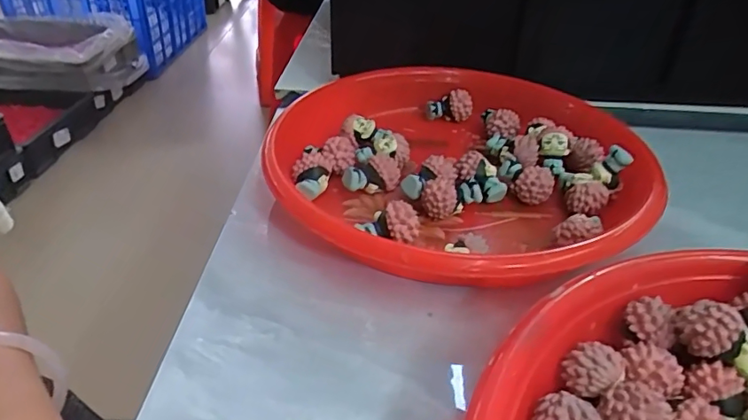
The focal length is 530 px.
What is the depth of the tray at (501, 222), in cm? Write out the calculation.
Edges: (260, 159), (668, 194)
Real size: about 21.5 cm
Apparent size = sqrt((668 - 260)^2 + (194 - 159)^2) = 409 px
Depth = focal length * real size / apparent size = 530 * 21.5 / 409 = 27.9 cm
